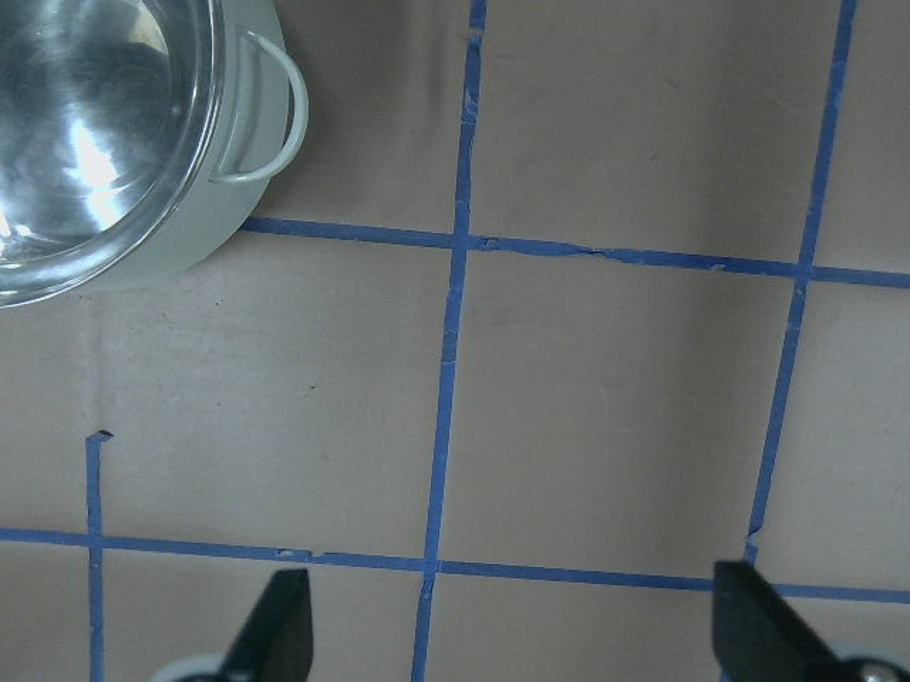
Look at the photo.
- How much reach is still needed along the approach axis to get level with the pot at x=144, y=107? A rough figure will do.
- 24 centimetres
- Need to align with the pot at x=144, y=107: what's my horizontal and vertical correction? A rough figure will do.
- left 19 centimetres, up 17 centimetres
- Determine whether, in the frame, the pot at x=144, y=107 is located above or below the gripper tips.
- above
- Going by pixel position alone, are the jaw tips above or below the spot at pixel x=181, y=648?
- above
